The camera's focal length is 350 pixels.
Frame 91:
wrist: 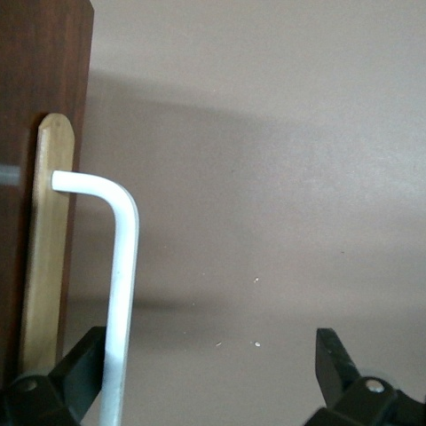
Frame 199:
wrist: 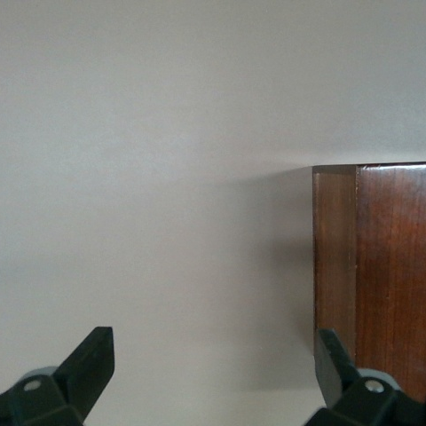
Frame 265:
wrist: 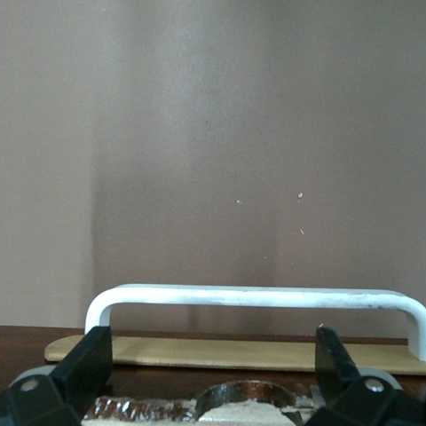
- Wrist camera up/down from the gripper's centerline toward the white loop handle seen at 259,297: Up
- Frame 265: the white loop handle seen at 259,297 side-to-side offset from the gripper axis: 2.1 cm right
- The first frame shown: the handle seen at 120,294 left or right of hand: Left
